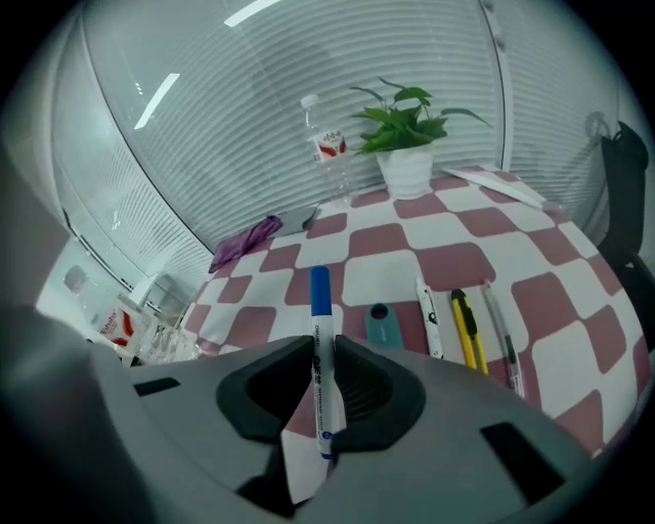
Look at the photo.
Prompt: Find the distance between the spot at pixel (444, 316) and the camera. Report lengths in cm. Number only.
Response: 11.8

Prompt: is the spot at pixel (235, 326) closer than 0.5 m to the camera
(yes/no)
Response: yes

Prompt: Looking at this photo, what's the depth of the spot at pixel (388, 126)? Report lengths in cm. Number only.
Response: 18.6

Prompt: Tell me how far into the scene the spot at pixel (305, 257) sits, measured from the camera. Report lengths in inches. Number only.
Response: 10.2

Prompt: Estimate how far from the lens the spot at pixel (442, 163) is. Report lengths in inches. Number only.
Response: 12.1

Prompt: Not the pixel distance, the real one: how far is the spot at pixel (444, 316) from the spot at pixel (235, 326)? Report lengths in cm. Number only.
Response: 26.9

